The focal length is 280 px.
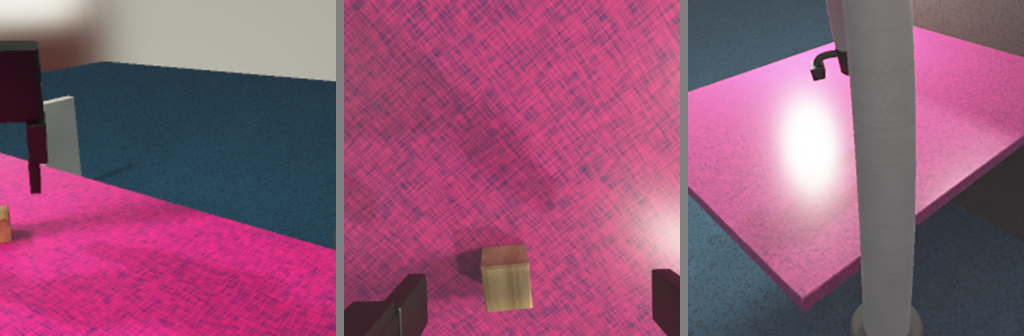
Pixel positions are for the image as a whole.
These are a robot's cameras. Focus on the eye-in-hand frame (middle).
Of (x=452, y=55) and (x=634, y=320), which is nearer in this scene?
(x=452, y=55)

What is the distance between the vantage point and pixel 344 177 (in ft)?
0.587

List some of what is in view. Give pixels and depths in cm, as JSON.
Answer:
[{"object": "block", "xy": [506, 278], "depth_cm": 16.9}]

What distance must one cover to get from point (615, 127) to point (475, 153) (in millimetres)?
90

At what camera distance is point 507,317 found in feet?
0.673

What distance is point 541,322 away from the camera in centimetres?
20.7

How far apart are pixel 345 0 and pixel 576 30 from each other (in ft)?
0.438

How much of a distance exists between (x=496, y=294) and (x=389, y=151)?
0.110 m

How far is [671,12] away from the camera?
16.8 centimetres

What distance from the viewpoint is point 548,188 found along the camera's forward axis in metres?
0.187

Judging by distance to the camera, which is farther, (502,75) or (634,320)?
(634,320)

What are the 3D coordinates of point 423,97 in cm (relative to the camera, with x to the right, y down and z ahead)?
(-5.4, -4.3, 17.1)

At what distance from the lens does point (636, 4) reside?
166 millimetres

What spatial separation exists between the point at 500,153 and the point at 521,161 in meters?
0.014

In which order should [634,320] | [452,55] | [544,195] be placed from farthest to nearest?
[634,320], [544,195], [452,55]

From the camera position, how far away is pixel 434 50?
0.166 metres

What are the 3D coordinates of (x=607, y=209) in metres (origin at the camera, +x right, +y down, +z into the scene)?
(0.064, 0.028, 0.192)

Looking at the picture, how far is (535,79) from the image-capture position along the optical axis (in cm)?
17.2
